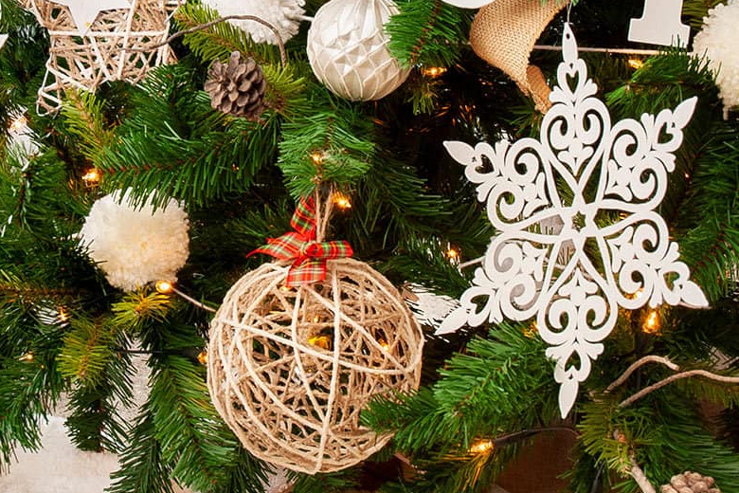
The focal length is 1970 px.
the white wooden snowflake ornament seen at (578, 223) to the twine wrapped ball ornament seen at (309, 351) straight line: 15.4 cm
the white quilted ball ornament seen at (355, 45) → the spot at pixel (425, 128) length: 15.2 cm
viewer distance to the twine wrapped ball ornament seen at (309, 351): 95.3 cm
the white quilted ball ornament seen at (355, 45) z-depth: 97.8 cm
